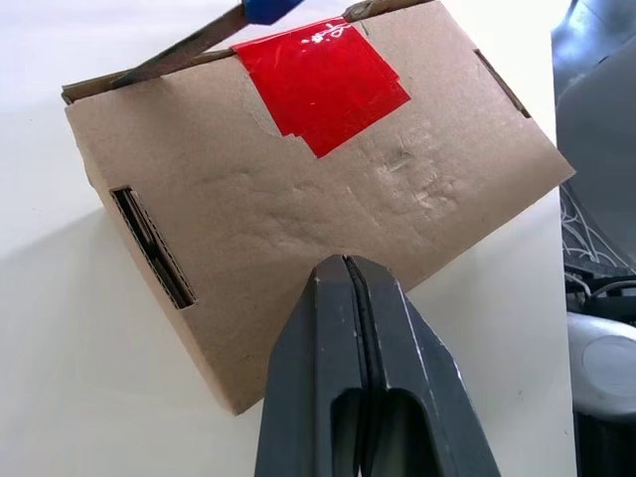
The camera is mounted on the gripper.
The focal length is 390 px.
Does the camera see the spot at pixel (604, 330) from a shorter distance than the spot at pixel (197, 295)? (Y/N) N
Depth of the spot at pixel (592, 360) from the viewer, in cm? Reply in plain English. Its depth is about 34.9 centimetres.
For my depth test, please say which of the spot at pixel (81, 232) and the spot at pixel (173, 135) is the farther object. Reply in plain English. The spot at pixel (81, 232) sits farther back.
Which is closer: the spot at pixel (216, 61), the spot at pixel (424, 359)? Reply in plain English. It's the spot at pixel (424, 359).
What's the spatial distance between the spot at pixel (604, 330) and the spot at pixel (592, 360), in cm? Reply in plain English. Straight line: 3.4 centimetres.
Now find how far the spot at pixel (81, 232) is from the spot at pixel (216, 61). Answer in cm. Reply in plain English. About 7.7 centimetres apart.
